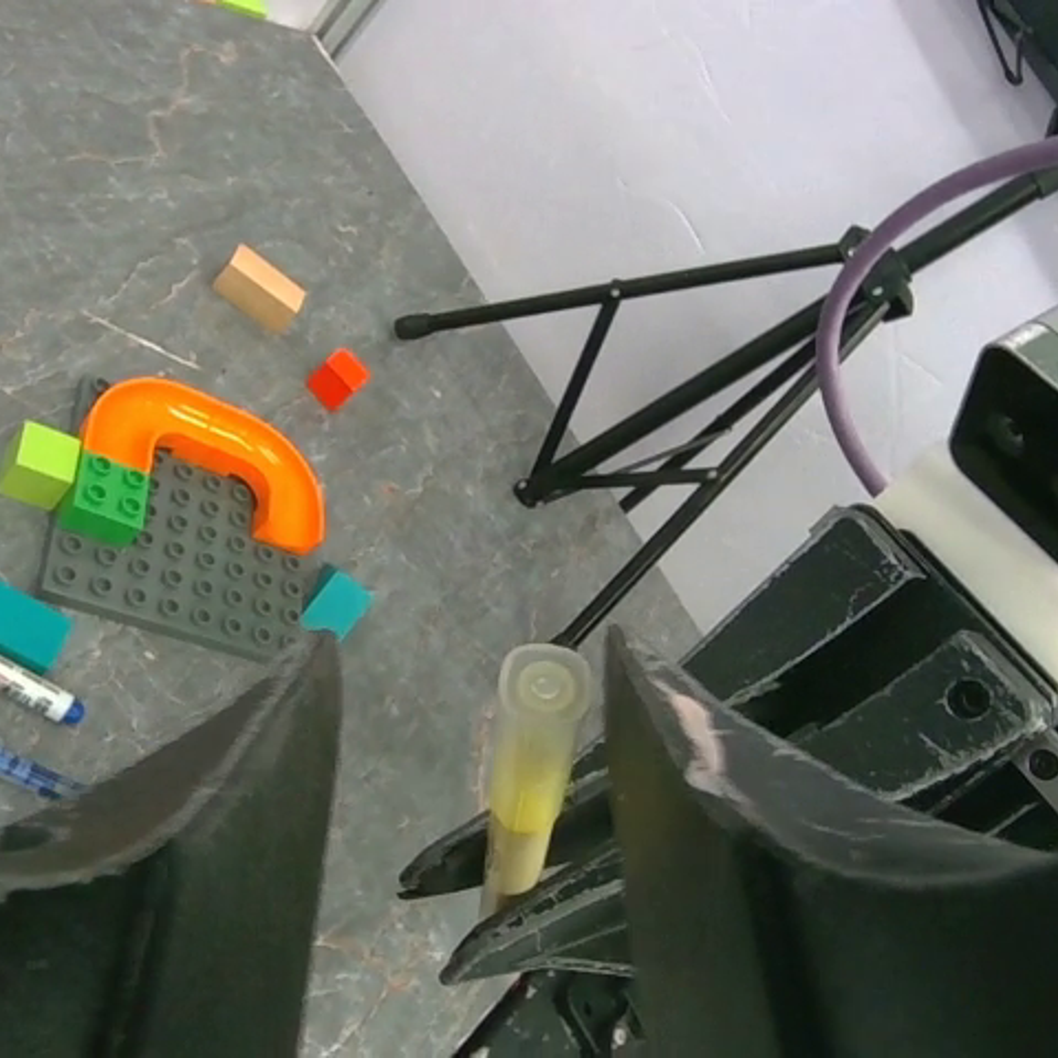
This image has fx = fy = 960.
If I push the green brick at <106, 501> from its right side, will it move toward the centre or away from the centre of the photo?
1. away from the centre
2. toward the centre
1
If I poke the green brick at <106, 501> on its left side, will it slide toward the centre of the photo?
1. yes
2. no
1
